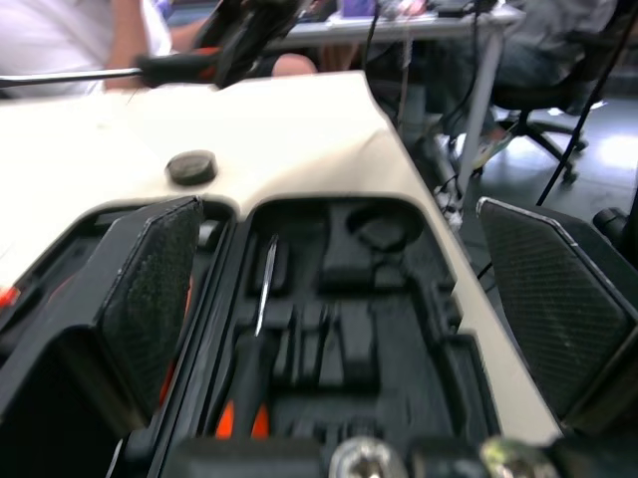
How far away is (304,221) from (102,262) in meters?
0.263

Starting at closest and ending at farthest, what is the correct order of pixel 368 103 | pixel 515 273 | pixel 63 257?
pixel 515 273 < pixel 63 257 < pixel 368 103

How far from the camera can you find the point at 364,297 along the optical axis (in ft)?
0.867

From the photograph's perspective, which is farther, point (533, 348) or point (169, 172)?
point (169, 172)

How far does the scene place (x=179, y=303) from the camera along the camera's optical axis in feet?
0.266

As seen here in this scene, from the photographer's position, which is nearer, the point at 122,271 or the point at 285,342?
the point at 122,271

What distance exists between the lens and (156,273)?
2.73 inches

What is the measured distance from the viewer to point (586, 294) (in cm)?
6.3

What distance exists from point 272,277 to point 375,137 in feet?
0.885

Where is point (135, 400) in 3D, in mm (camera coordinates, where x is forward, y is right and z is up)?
(64, -31, -27)

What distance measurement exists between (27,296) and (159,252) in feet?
0.796

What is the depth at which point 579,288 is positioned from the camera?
65 mm

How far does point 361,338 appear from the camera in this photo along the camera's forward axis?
0.722 ft

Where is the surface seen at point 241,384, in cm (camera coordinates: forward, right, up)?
(19.8, -4.0, -7.6)

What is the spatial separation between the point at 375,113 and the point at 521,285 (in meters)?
0.489

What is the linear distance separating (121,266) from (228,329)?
0.175 m

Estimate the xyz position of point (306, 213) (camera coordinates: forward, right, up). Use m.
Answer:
(0.324, -0.011, 0.021)

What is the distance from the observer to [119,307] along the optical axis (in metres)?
0.058

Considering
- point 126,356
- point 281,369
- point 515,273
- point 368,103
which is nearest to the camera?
point 126,356

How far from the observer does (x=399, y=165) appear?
41.6 cm

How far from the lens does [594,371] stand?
0.061 metres

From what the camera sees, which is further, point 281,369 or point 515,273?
point 281,369

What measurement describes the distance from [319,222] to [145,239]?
0.258m
